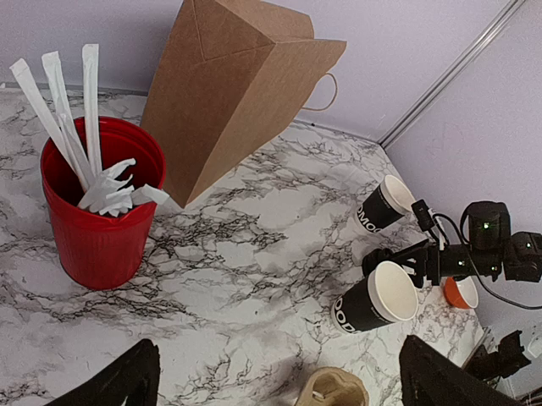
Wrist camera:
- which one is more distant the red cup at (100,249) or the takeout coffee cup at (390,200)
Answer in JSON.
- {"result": "takeout coffee cup"}
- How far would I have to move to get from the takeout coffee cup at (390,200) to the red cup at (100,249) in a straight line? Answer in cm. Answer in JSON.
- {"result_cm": 47}
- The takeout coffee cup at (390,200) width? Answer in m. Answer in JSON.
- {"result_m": 0.07}
